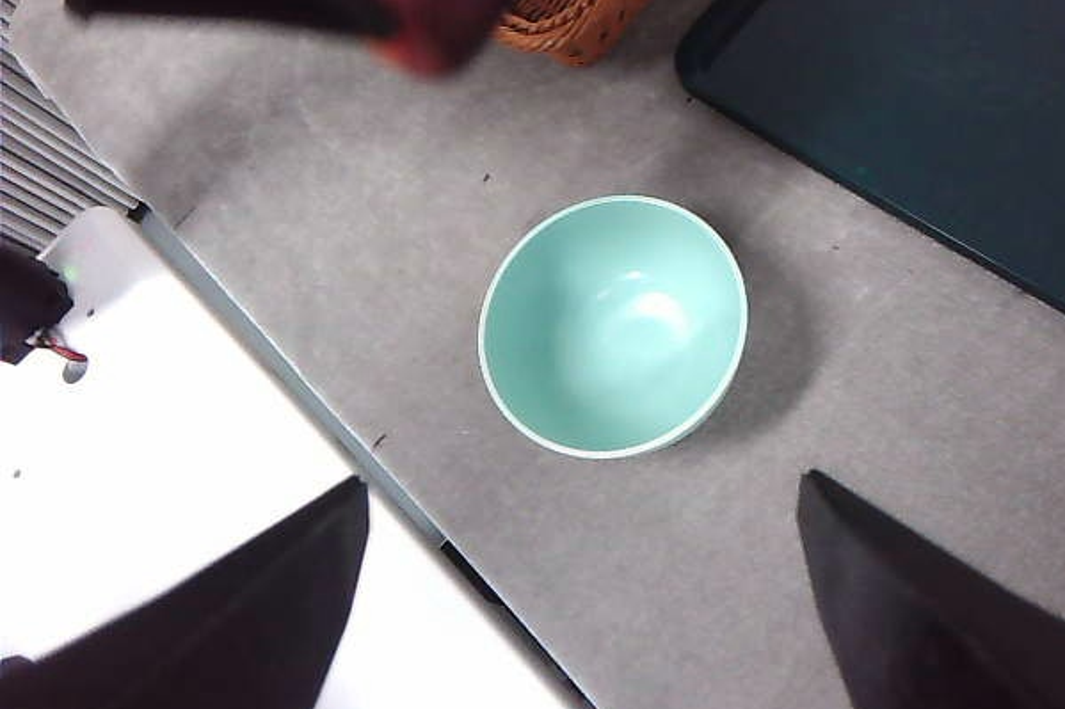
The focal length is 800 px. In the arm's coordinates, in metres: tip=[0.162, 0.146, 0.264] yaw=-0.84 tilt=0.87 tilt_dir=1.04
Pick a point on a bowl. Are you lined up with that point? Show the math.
Bowl: at (614, 329)
Spot straight below the gripper: (777, 623)
Gap right in the image ≈ -0.065 m
Gap up in the image ≈ 0.135 m
Image right, in the arm's axes = (cos(yaw), sin(yaw)) = (cos(-0.84), sin(-0.84)) = (0.667, -0.745)
Image up, in the arm's axes = (-sin(yaw), cos(yaw)) = (0.745, 0.667)
Move = gap right · image right + gap up · image up = -0.065 · (0.667, -0.745) + 0.135 · (0.745, 0.667) = (0.057, 0.138) m
Target = tip + move = (0.162, 0.146) + (0.057, 0.138) = (0.219, 0.284) m
Distance to move = √(0.057² + 0.138²) = 0.149 m
Lined up (within 0.02 m)? 0.149 ≥ 0.02, so no
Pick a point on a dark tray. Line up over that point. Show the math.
Dark tray: at (925, 80)
Spot straight below the gripper: (777, 623)
Gap right in the image ≈ 0.095 m
Gap up in the image ≈ 0.248 m
Image right, in the arm's axes = (cos(yaw), sin(yaw)) = (cos(-0.84), sin(-0.84)) = (0.667, -0.745)
Image up, in the arm's axes = (-sin(yaw), cos(yaw)) = (0.745, 0.667)
Move = gap right · image right + gap up · image up = 0.095 · (0.667, -0.745) + 0.248 · (0.745, 0.667) = (0.248, 0.095) m
Target = tip + move = (0.162, 0.146) + (0.248, 0.095) = (0.410, 0.241) m
Distance to move = √(0.248² + 0.095²) = 0.266 m
Lined up already (within 0.02 m)? 0.266 ≥ 0.02, so no
